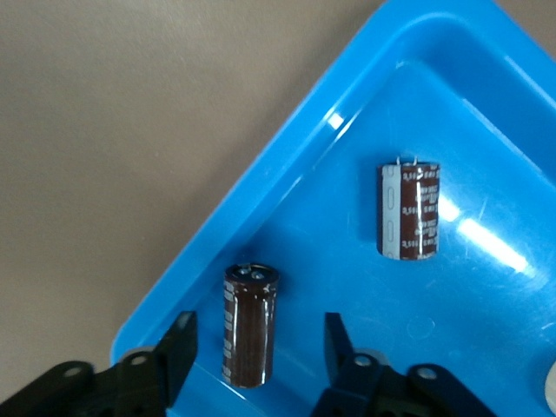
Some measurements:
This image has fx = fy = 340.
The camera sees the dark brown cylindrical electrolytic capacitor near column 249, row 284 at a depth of 0.17 m.
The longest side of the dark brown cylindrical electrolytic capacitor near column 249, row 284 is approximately 0.07 m.
